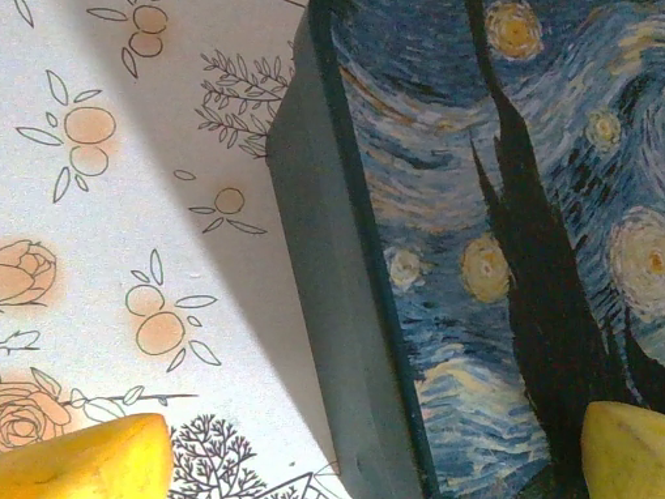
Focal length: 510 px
line length the spot at 272,209 to the floral tablecloth at 98,131 ... 5.3 centimetres
deeper object, the floral tablecloth at 98,131 vs the spot at 356,169 ... the floral tablecloth at 98,131
deeper object, the spot at 272,209 vs the spot at 335,0 ... the spot at 272,209
the spot at 388,124 depth value ... 8.7 centimetres
the spot at 229,345 z distance from camera ... 14.8 centimetres
distance from camera to the spot at 115,128 ... 14.8 centimetres
